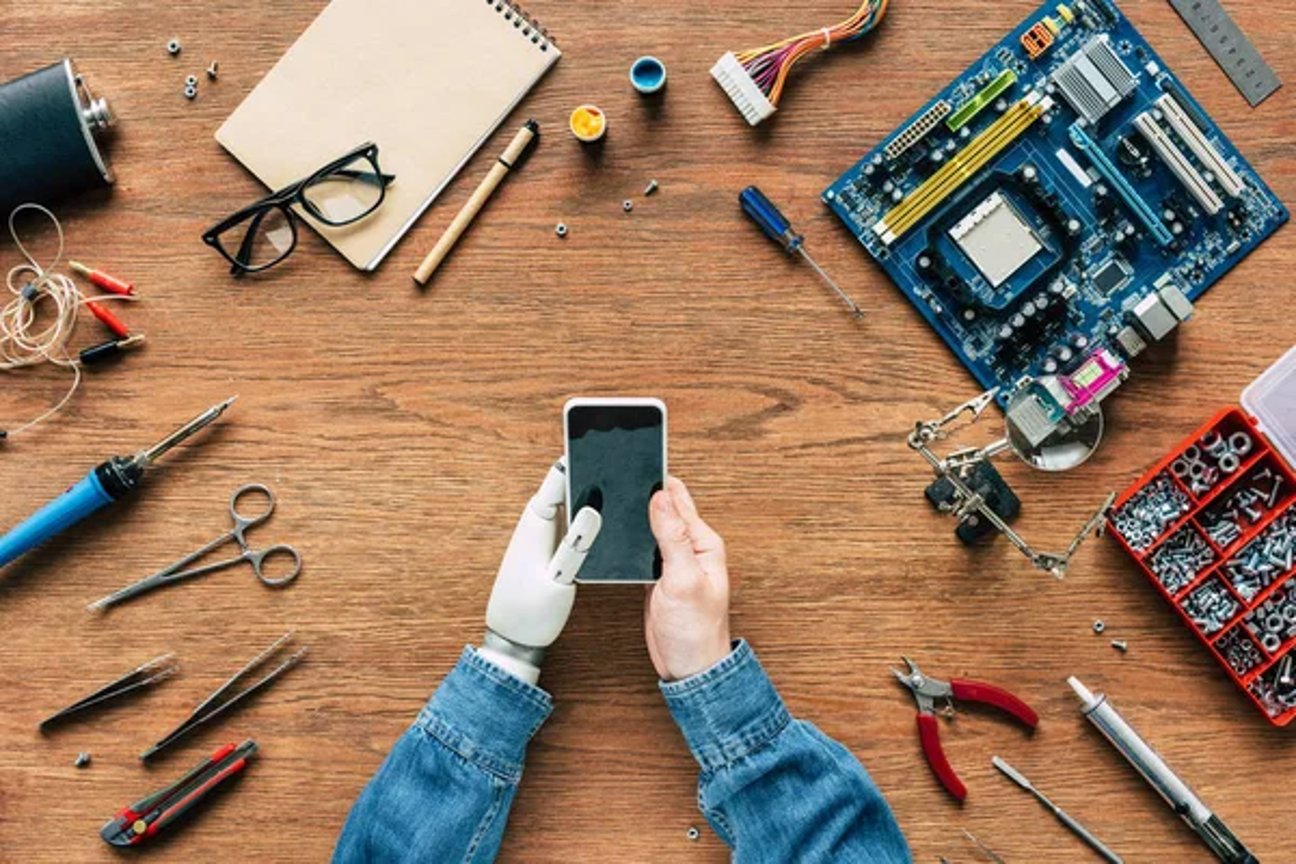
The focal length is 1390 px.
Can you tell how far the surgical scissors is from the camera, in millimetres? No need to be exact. I'd say 1027 mm.
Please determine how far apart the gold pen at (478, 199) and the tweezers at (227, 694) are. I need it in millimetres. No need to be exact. Looks like 409 mm.
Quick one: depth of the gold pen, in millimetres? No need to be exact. That's 1026 mm.
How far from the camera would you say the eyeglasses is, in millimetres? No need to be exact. Maybe 1029 mm.
